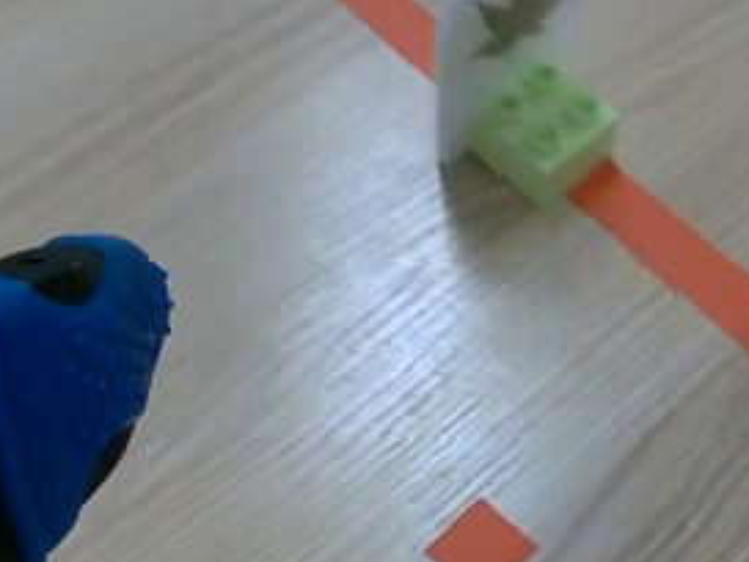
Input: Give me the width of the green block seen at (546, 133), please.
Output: It's about 3.3 centimetres across.
